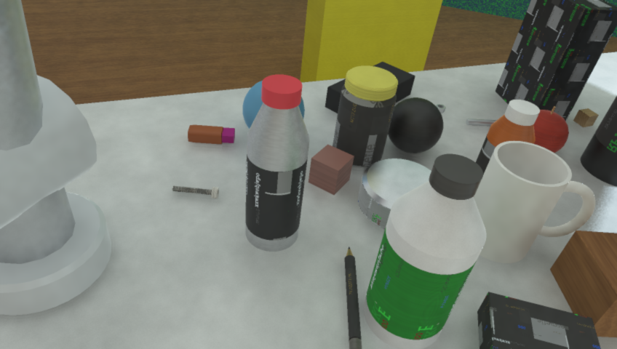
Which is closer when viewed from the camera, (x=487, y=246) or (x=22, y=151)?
(x=22, y=151)

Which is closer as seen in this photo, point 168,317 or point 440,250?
point 440,250

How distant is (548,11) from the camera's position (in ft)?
1.964

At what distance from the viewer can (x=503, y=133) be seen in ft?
1.537

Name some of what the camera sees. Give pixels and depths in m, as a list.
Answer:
- bolt (197, 190): 0.461 m
- ball (415, 125): 0.517 m
- pen (352, 302): 0.372 m
- plug (210, 134): 0.526 m

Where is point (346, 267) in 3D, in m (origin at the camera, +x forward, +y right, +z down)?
(0.402, 0.034, 0.082)

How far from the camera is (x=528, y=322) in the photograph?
1.148ft

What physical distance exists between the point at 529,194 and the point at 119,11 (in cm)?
257.3

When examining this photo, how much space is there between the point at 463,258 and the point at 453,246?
0.037 feet

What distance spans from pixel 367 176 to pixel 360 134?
2.25 inches

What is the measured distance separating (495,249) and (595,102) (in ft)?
1.474

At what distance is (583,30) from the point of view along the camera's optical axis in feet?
1.839

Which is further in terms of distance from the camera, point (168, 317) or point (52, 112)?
point (168, 317)

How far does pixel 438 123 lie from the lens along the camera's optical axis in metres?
0.524

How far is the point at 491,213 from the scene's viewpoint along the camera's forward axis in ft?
1.353

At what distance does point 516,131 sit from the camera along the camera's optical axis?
1.516 ft

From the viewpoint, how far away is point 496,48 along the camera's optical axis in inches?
101.99

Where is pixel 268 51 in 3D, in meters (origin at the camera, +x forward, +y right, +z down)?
(2.253, -0.199, -0.604)
